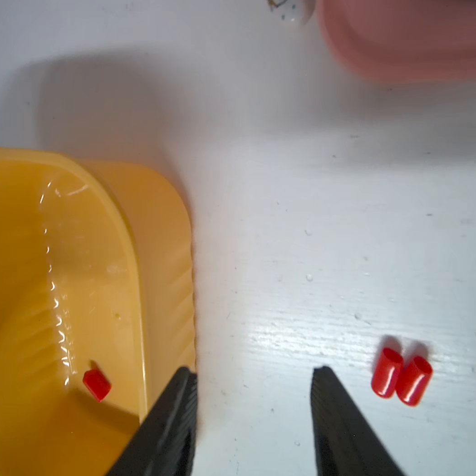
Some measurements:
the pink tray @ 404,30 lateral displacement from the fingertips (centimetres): right 7
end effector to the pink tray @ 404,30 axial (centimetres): 9
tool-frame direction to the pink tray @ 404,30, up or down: up
